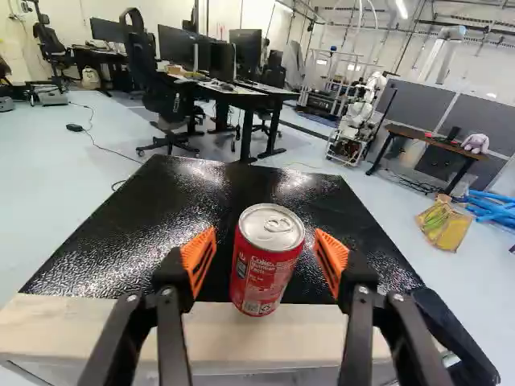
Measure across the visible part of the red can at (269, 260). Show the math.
Real span ≈ 5.1 cm
Opposite edges: (233, 256), (295, 263)
Span in the image = √((295 − 233)² + (263 − 256)²) = 62 px
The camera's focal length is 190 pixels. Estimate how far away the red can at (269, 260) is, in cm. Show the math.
Distance = focal length × real span ÷ span in the image = 190 × 5.1 ÷ 62 = 15.6 cm
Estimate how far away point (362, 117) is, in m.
2.471
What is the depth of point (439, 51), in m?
2.459
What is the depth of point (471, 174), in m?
2.445
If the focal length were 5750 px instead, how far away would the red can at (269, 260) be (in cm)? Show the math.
Distance = focal length × real span ÷ span in the image = 5750 × 5.1 ÷ 62 = 473.0 cm
